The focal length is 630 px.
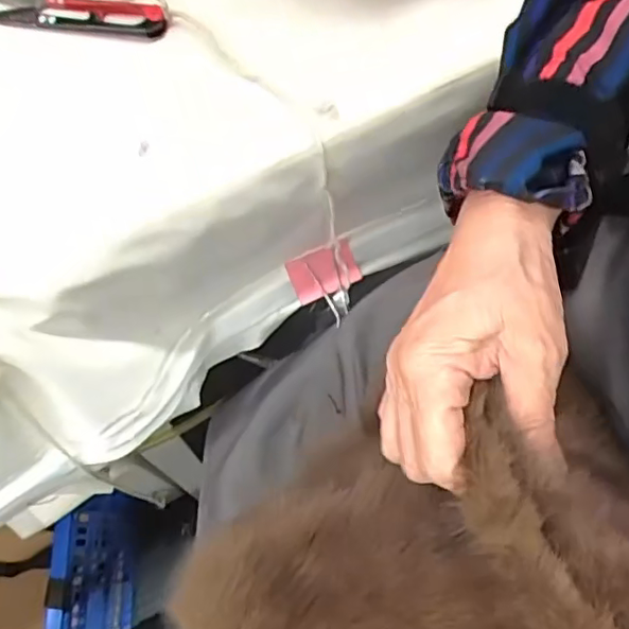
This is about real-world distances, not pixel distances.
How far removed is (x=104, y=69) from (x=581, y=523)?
356 mm

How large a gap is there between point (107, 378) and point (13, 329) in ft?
0.212

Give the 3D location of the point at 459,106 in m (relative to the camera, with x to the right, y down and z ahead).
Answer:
(0.084, -0.120, 0.368)

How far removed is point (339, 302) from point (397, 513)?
22.9 cm

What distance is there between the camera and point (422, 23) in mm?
405

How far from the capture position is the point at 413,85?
1.518ft

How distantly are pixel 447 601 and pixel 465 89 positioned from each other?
272 millimetres

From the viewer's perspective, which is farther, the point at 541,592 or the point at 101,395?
the point at 101,395

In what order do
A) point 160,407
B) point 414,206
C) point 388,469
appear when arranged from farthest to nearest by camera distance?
point 414,206 > point 160,407 > point 388,469

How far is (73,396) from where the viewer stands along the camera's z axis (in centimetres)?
35.5

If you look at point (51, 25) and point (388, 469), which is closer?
point (388, 469)

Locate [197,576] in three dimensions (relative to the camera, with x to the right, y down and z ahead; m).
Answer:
(-0.050, 0.113, 0.269)

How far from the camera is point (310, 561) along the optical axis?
25.4 centimetres

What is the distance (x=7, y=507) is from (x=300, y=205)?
263mm

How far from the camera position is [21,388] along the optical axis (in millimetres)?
342

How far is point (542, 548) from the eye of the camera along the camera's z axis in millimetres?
209

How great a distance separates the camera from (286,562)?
10.18 inches

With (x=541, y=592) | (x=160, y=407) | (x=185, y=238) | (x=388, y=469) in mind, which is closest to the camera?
(x=541, y=592)

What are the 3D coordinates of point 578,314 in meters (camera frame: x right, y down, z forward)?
(0.134, 0.000, 0.317)

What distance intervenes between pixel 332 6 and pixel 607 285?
0.243 metres

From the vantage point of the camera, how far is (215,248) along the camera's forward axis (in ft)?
1.195

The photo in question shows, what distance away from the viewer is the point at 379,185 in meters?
0.407

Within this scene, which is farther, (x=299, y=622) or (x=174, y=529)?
(x=174, y=529)
